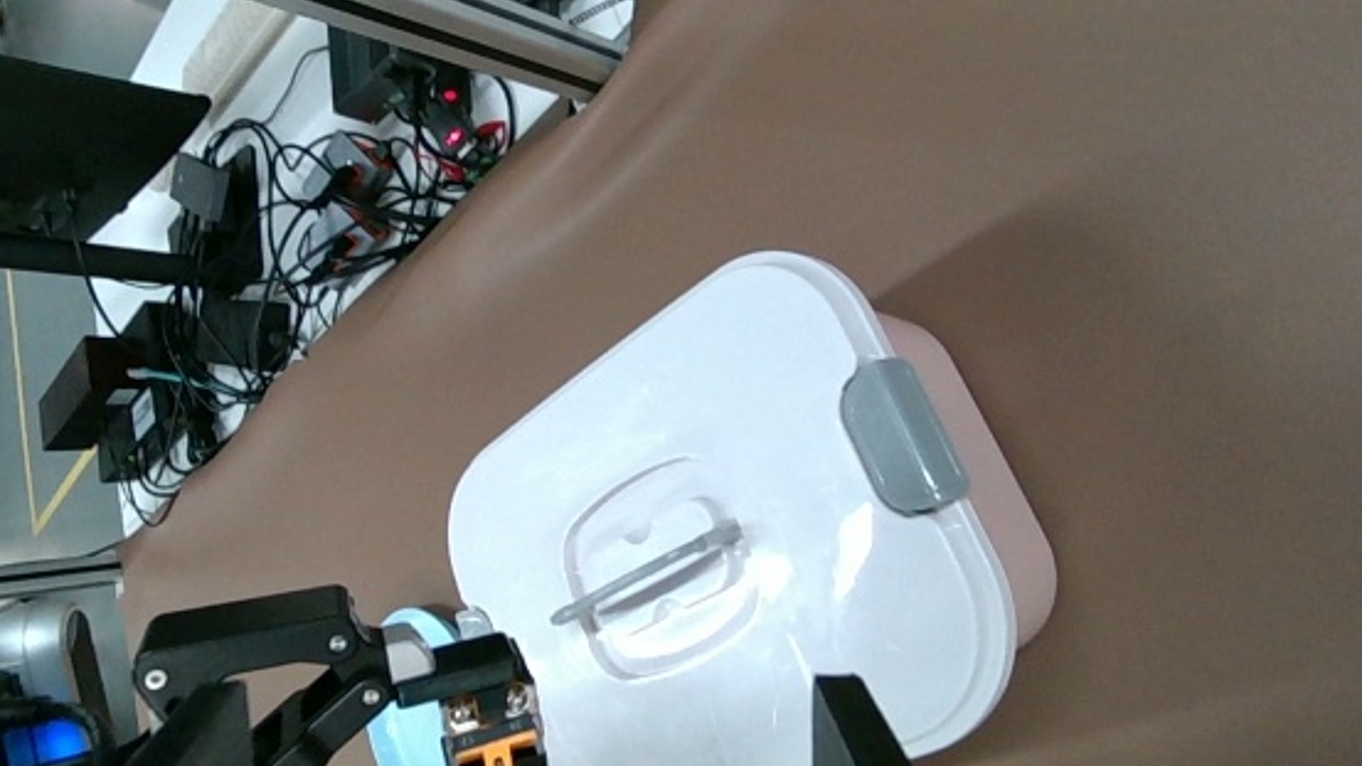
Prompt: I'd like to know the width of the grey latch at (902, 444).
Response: 35 millimeters

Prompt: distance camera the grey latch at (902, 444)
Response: 392 millimeters

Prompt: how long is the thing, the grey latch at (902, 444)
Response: 65 millimeters

